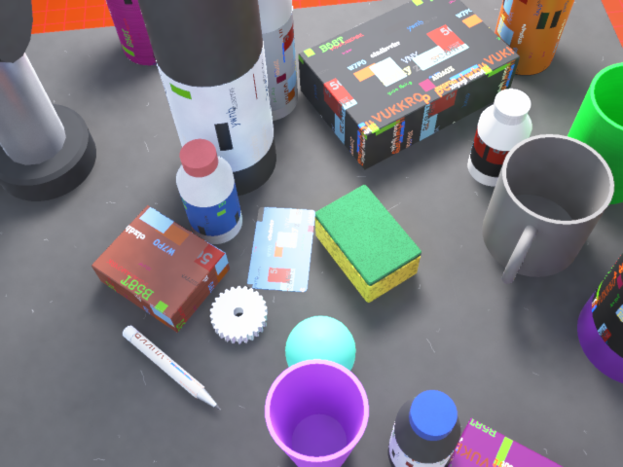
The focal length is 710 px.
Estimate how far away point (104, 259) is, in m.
0.62
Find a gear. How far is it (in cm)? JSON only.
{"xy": [242, 323], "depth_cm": 60.4}
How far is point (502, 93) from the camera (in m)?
0.62
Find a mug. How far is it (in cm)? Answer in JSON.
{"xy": [550, 193], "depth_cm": 66.0}
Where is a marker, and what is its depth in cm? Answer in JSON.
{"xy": [168, 366], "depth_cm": 58.8}
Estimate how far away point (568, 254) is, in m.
0.60
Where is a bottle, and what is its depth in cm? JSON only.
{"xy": [424, 431], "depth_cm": 45.5}
